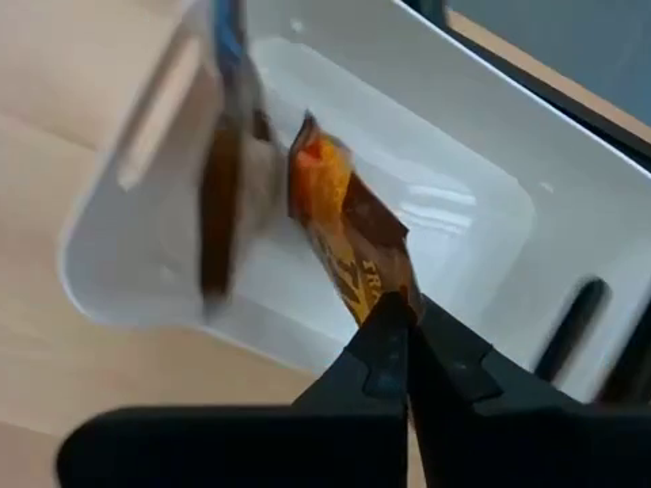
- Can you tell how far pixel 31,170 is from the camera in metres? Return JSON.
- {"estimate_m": 0.211}
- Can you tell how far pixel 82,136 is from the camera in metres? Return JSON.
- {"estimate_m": 0.211}
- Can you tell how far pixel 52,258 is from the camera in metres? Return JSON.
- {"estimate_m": 0.217}
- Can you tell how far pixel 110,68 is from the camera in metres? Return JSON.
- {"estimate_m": 0.208}
